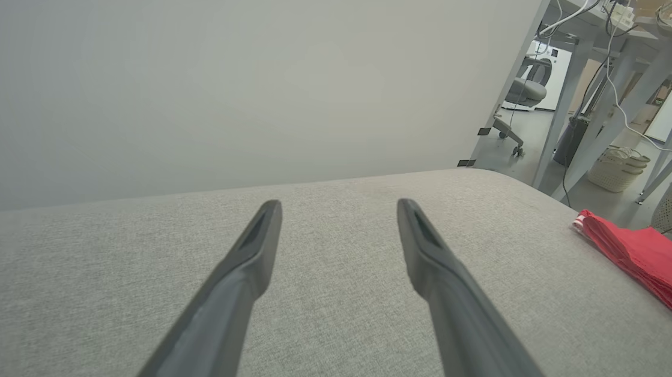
Of the surface at column 13, row 364 and the surface at column 603, row 199, which sits deeper in the scene? Answer: It's the surface at column 603, row 199.
How far away from the viewer does the surface at column 390, row 204 sit (m)? Roughly is fine. Answer: That's 0.37 m.
depth check: the surface at column 584, row 231 vs the surface at column 210, row 326, which is farther Answer: The surface at column 584, row 231 is deeper.
Looking at this photo, what's the depth of the surface at column 55, row 360 (m)? Roughly is fine. Answer: That's 0.15 m.
I want to know how far the surface at column 103, row 372 is from the camera. I need it in m. Roughly is fine. Answer: Around 0.15 m.
I need the actual distance from the surface at column 390, row 204 to the surface at column 55, row 360, not the on-screen one. I need it in m. Roughly is fine. Answer: My estimate is 0.32 m.
